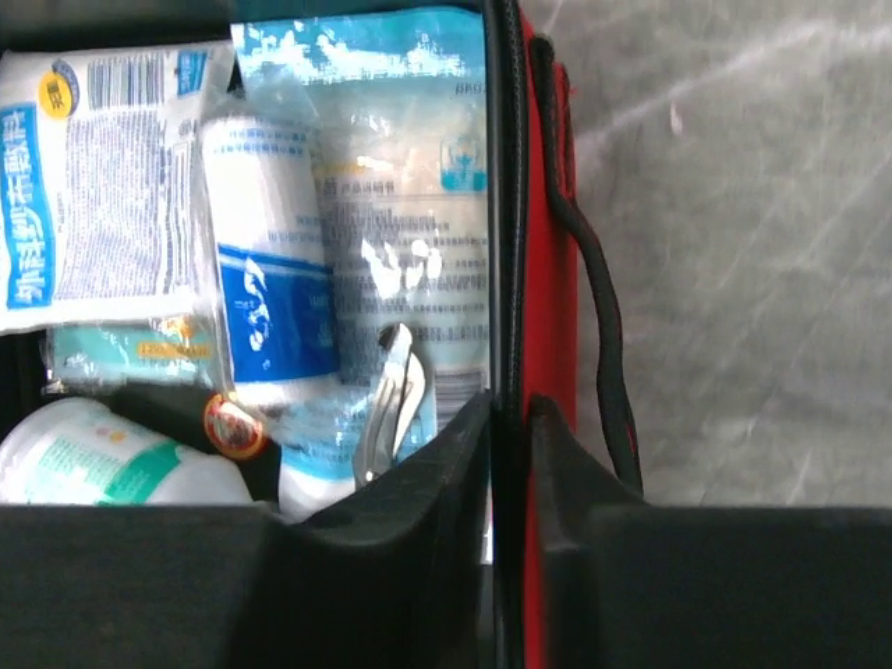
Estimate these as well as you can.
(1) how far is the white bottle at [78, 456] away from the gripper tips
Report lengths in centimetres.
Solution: About 15.5cm
